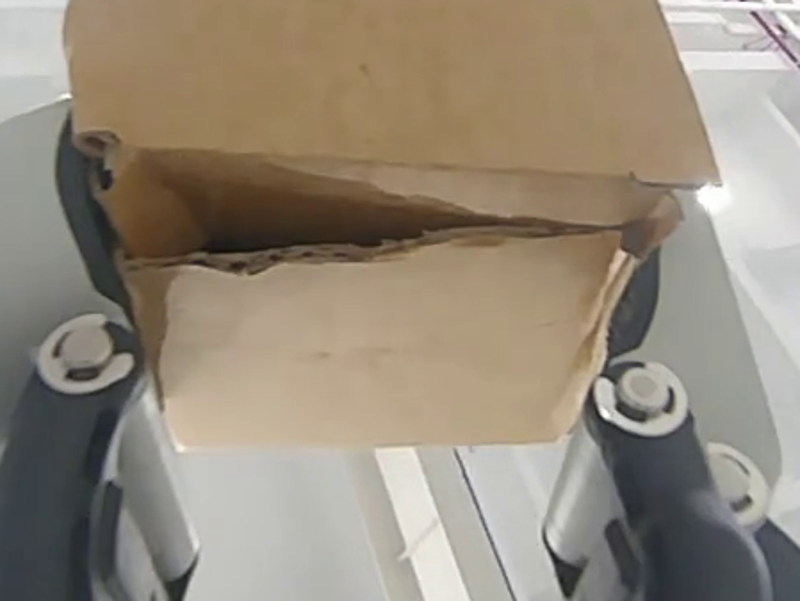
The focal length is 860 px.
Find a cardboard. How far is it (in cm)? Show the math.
Location: (382, 98)
Edge pixels: (77, 133), (704, 133)
Apparent size = 704 - 77 = 627 px
Real size ~ 7.4 cm
Distance = focal length * real size / apparent size = 860 * 7.4 / 627 = 10.1 cm
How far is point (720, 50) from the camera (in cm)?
815.9
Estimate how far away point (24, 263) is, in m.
0.095
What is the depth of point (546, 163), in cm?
9.7
